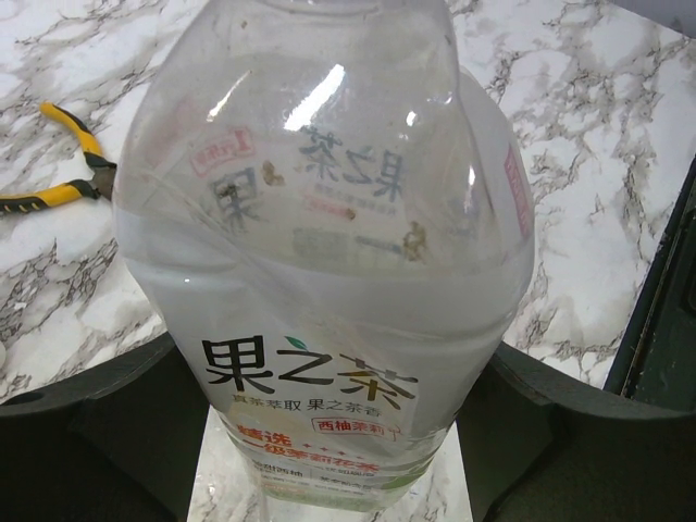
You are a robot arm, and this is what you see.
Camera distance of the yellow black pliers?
35.2 cm from the camera.

